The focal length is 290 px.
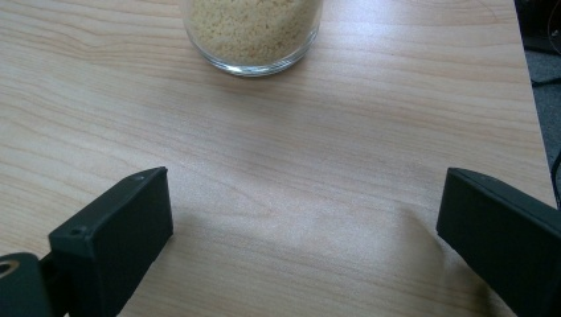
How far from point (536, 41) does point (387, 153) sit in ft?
4.75

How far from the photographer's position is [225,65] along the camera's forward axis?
0.12 meters

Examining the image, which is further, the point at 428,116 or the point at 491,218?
the point at 428,116

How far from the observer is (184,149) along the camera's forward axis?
11.4cm

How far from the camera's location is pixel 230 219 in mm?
102

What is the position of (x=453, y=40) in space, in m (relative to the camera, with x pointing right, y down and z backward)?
(0.089, -0.060, -0.146)

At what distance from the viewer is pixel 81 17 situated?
0.15 m

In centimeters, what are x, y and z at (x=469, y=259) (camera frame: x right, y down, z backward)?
(5.0, 2.7, -7.5)

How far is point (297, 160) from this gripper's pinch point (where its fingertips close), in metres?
0.006

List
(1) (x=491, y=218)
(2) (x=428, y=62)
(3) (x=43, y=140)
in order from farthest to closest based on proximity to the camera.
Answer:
1. (2) (x=428, y=62)
2. (3) (x=43, y=140)
3. (1) (x=491, y=218)

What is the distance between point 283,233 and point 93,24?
145 millimetres

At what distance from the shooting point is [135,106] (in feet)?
0.41

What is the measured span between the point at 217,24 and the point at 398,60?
0.285 ft

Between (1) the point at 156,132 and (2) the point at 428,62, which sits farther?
(2) the point at 428,62

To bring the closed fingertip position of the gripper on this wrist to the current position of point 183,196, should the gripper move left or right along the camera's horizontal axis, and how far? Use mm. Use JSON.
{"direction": "left", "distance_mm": 44}

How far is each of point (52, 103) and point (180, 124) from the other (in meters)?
0.06

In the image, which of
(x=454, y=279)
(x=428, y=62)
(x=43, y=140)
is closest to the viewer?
(x=454, y=279)

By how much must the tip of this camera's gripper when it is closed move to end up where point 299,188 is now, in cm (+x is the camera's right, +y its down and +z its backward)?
(-0.1, 0.5, 0.5)

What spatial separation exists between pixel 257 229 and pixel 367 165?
4.9 cm

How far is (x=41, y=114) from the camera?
4.78 inches

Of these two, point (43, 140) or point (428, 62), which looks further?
point (428, 62)

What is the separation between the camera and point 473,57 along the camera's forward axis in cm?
14.1

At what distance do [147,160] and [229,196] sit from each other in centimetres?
3.6

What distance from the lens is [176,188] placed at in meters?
0.11

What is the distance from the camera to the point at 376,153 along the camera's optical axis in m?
0.12

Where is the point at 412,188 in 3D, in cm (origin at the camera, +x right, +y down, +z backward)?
(5.0, 1.1, -10.8)

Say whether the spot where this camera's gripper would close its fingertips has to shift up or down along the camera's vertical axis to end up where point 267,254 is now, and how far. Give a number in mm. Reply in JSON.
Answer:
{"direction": "down", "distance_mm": 26}
